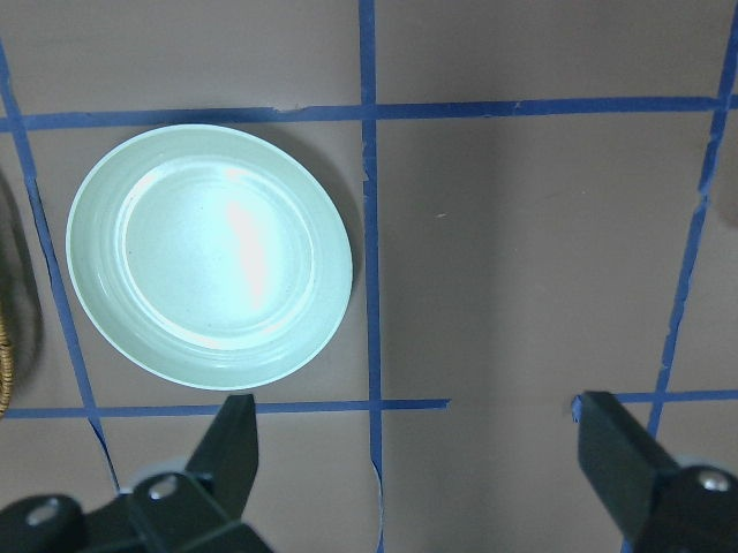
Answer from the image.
**Which direction along each gripper axis, and how far, to get the fingertips on the plate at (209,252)?
A) right by 14cm, up by 1cm, forward by 24cm
B) left by 14cm, up by 1cm, forward by 24cm**
B

